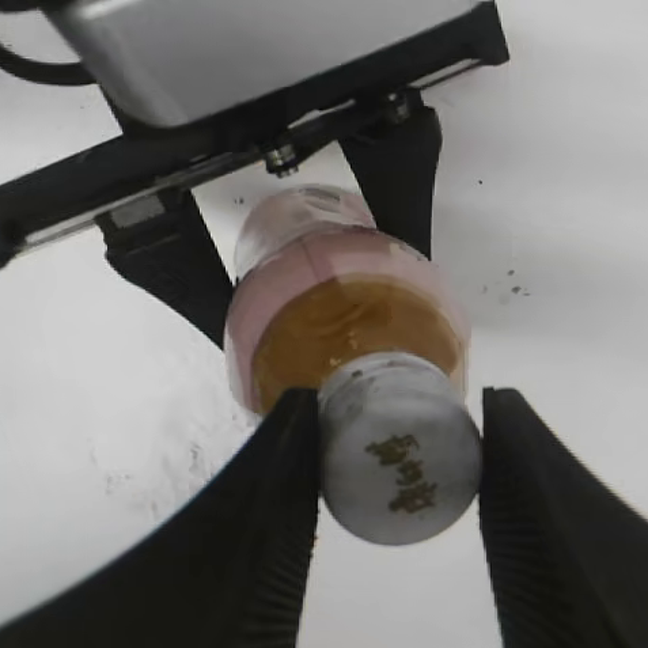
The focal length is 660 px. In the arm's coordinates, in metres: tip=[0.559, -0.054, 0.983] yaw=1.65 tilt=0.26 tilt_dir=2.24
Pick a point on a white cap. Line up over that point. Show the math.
White cap: at (402, 450)
Where the gripper would land: (403, 440)
Gap right in the image ≈ -0.002 m
Gap up in the image ≈ 0.003 m
Image right, in the arm's axes = (cos(yaw), sin(yaw)) = (cos(1.65), sin(1.65)) = (-0.079, 0.997)
Image up, in the arm's axes = (-sin(yaw), cos(yaw)) = (-0.997, -0.079)
Move = gap right · image right + gap up · image up = -0.002 · (-0.079, 0.997) + 0.003 · (-0.997, -0.079) = (-0.003, -0.002) m
Target = tip + move = (0.559, -0.054) + (-0.003, -0.002) = (0.556, -0.056) m
Distance to move = √((-0.003)² + (-0.002)²) = 0.004 m
Lined up before moving (within 0.02 m)? 0.004 < 0.02, so yes
